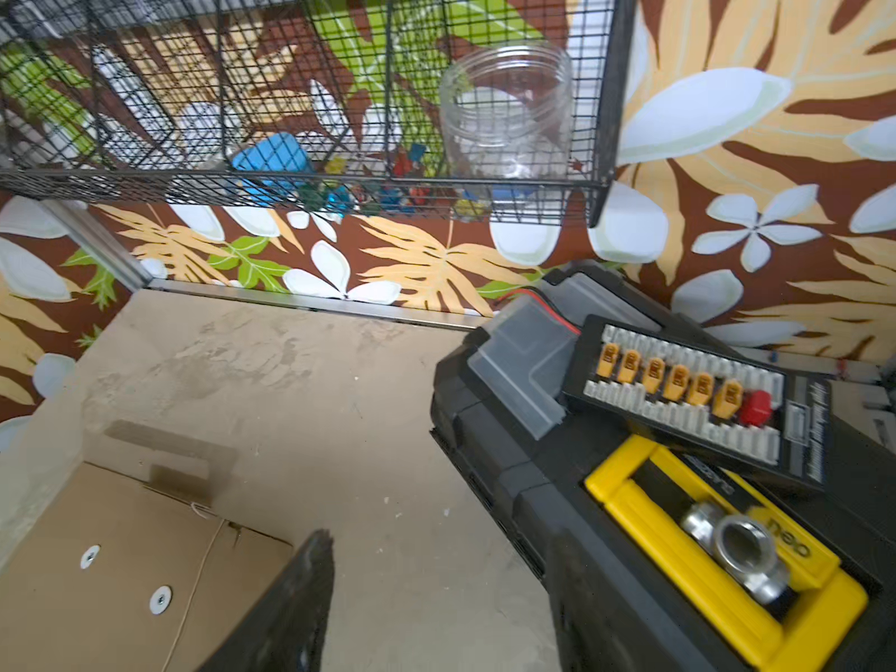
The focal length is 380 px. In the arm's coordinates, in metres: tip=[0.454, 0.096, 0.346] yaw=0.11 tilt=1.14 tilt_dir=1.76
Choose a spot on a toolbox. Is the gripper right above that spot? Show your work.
Toolbox: pixel (549, 470)
Going straight down, the gripper lands at: (499, 627)
Gap right in the picture ~ 0.048 m
Gap up in the picture ~ 0.070 m
Picture right, in the arm's axes = (cos(yaw), sin(yaw)) = (cos(0.11), sin(0.11)) = (0.994, 0.110)
Picture up, in the arm's axes = (-sin(yaw), cos(yaw)) = (-0.110, 0.994)
Move = gap right * picture right + gap up * picture up = 0.048 * (0.994, 0.110) + 0.070 * (-0.110, 0.994) = (0.040, 0.075) m
New position = tip + move = (0.454, 0.096) + (0.040, 0.075) = (0.494, 0.171) m
Distance to move = sqrt(0.040**2 + 0.075**2) = 0.085 m
Lined up (within 0.02 m)? 0.085 >= 0.02, so no
